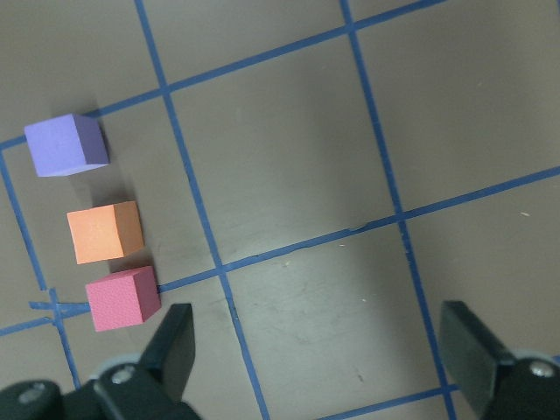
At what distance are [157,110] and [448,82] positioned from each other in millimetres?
361

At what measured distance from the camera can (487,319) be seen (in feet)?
1.715

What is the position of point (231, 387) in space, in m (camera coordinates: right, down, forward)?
(-0.075, 0.240, 0.551)

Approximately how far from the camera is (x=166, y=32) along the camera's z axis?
0.508 metres

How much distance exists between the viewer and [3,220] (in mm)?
546

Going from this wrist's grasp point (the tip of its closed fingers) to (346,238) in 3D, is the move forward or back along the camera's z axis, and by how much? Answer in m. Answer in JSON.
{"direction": "forward", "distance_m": 0.363}

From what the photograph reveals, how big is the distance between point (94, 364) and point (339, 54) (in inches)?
20.48

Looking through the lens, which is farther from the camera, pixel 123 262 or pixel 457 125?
pixel 123 262

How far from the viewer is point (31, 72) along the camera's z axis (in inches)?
20.56

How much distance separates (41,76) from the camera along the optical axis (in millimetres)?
522

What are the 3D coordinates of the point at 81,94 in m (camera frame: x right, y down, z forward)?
(-0.262, -0.146, 0.522)

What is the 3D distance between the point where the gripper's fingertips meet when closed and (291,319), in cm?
39.3

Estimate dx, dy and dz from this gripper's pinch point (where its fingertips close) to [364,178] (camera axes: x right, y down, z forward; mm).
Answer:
(85, -76, 354)

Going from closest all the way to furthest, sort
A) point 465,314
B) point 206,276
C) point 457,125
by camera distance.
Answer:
point 465,314 < point 457,125 < point 206,276

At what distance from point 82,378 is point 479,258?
55.2 cm

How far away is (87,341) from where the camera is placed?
1.824ft

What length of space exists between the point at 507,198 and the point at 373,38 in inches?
10.07

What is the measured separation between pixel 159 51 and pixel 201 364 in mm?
411

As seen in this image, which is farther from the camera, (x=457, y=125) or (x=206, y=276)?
(x=206, y=276)

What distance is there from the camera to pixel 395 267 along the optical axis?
522mm

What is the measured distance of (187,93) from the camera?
515 millimetres

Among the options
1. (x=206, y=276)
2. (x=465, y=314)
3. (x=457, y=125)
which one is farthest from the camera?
(x=206, y=276)

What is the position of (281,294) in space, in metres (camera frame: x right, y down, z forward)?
(-0.008, 0.112, 0.534)

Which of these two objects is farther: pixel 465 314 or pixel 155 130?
pixel 155 130

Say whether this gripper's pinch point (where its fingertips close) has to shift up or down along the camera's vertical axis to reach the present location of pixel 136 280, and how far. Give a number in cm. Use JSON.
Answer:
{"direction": "down", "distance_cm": 4.7}

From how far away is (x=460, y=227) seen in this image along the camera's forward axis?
0.513 meters

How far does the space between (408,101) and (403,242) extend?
0.176 m
